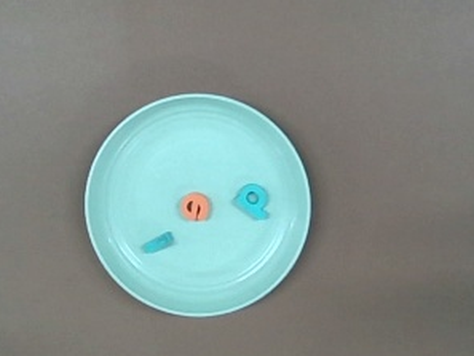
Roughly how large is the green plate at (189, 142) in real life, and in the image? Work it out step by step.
Physical size ≈ 19.9 cm
Edge pixels: (85, 205), (310, 205)
Size in the image = 310 - 85 = 225 px
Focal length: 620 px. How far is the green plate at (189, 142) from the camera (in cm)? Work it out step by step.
Distance from the camera = focal length × physical size / size in the image = 620 × 19.9 / 225 = 54.8 cm
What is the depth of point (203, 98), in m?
0.537
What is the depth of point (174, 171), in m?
0.561
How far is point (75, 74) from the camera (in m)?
0.559
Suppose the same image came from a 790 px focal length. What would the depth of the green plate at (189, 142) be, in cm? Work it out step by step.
Distance from the camera = focal length × physical size / size in the image = 790 × 19.9 / 225 = 69.9 cm
